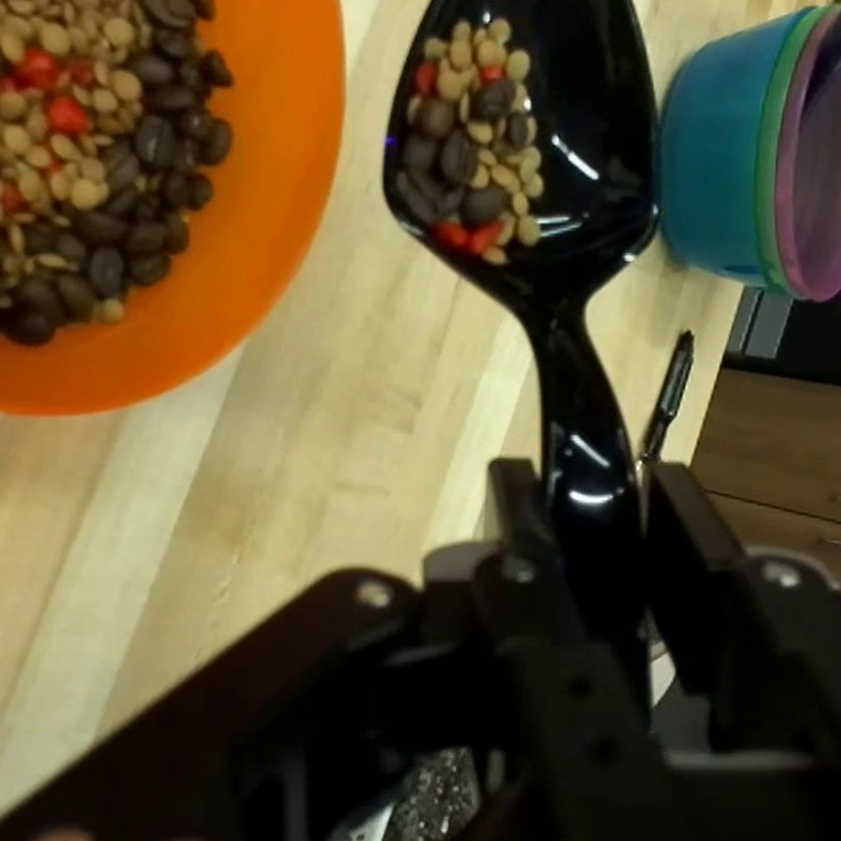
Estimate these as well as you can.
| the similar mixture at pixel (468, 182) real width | 0.023 metres |
